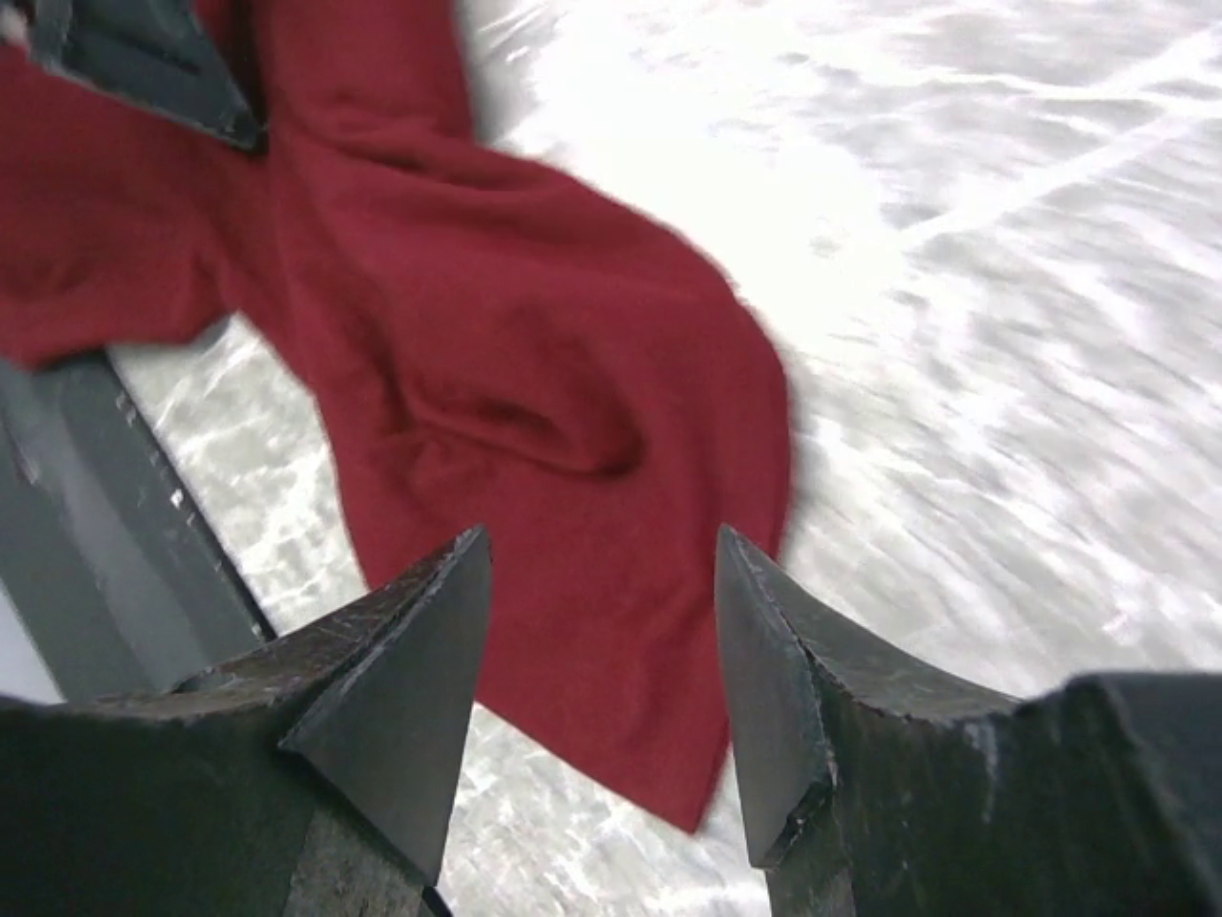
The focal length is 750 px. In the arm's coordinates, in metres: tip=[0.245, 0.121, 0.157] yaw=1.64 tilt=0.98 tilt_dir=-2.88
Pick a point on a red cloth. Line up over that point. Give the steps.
Red cloth: at (527, 363)
Spot straight below the gripper: (724, 530)
Error right in the picture ~ -0.075 m
Error up in the picture ~ 0.066 m
Picture right, in the arm's axes = (cos(yaw), sin(yaw)) = (cos(1.64), sin(1.64)) = (-0.069, 0.998)
Picture up, in the arm's axes = (-sin(yaw), cos(yaw)) = (-0.998, -0.069)
Move = error right * picture right + error up * picture up = -0.075 * (-0.069, 0.998) + 0.066 * (-0.998, -0.069) = (-0.061, -0.079) m
Goal = tip + move = (0.245, 0.121) + (-0.061, -0.079) = (0.184, 0.042) m
Distance to move = sqrt((-0.061)**2 + (-0.079)**2) = 0.100 m
Already lined up (within 0.02 m)? 0.100 >= 0.02, so no
